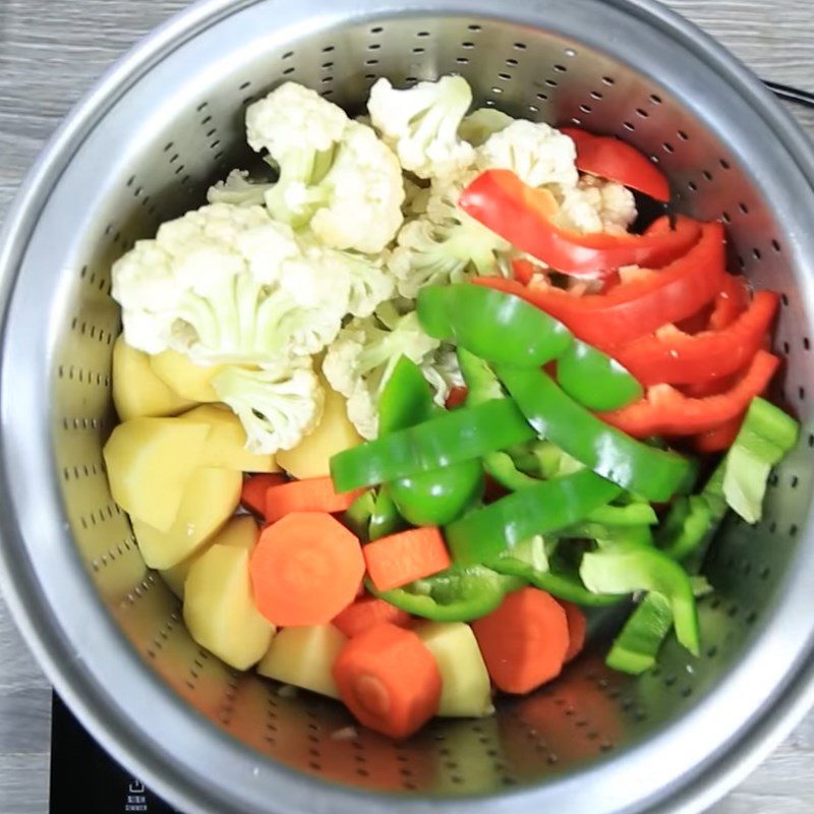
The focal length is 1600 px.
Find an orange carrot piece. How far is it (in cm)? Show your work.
Pixel: (389, 680)
Opposite edges: (359, 634), (420, 728)
Apparent size = √((420 − 359)² + (728 − 634)²) = 112 px
Physical size ≈ 3.7 cm
Depth = focal length × physical size ÷ apparent size = 1600 × 3.7 ÷ 112 = 52.9 cm
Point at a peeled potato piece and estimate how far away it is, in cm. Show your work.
Pixel: (226, 607)
Opposite edges: (208, 549), (244, 669)
Apparent size = √((244 − 208)² + (669 − 549)²) = 125 px
Physical size ≈ 4.2 cm
Depth = focal length × physical size ÷ apparent size = 1600 × 4.2 ÷ 125 = 53.8 cm
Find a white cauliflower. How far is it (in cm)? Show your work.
Pixel: (229, 289)
Opposite edges: (113, 281), (347, 297)
Apparent size = √((347 − 113)² + (297 − 281)²) = 235 px
Physical size ≈ 7.5 cm
Depth = focal length × physical size ÷ apparent size = 1600 × 7.5 ÷ 235 = 51.1 cm
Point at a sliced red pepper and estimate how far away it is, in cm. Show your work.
Pixel: (634, 296)
Opposite edges: (475, 282), (723, 274)
Apparent size = √((723 − 475)² + (282 − 274)²) = 248 px
Physical size ≈ 8.0 cm
Depth = focal length × physical size ÷ apparent size = 1600 × 8.0 ÷ 248 = 51.6 cm
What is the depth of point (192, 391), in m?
0.542
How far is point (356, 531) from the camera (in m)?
0.563
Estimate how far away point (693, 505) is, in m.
0.541
